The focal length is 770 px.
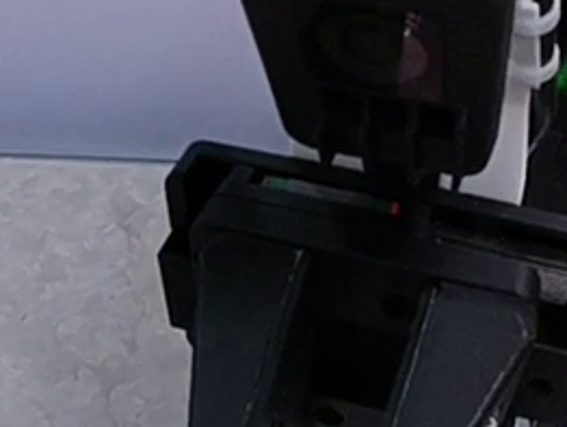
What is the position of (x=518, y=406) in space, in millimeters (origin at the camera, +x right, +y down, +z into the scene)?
(53, 42, 161)

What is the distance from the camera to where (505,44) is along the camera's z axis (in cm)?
9.5

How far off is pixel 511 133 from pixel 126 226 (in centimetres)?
47.9

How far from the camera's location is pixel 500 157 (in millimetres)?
152

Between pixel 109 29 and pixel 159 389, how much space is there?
35.0 cm

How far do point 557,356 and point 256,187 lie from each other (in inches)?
2.83

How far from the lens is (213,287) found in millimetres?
140

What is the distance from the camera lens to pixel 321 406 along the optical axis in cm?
17.2

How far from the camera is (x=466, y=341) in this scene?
0.129 meters

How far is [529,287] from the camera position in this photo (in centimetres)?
13.5

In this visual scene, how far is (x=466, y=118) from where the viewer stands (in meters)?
0.106

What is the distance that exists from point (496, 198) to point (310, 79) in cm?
6.7

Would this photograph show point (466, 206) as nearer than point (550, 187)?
Yes

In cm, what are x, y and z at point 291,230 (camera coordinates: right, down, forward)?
(0.1, 0.3, 14.6)

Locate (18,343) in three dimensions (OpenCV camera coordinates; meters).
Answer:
(-0.183, 0.090, 0.502)

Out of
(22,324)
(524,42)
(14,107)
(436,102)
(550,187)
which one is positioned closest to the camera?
(436,102)

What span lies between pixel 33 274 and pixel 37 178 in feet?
0.411

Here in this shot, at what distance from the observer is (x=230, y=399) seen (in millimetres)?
127

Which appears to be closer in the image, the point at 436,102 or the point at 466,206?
the point at 436,102

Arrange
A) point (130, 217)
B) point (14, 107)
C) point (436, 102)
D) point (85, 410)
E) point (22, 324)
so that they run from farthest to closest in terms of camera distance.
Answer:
point (14, 107) → point (130, 217) → point (22, 324) → point (85, 410) → point (436, 102)

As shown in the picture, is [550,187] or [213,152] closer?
[213,152]

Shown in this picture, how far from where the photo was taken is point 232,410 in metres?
0.126

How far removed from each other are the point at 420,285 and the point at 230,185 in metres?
0.045
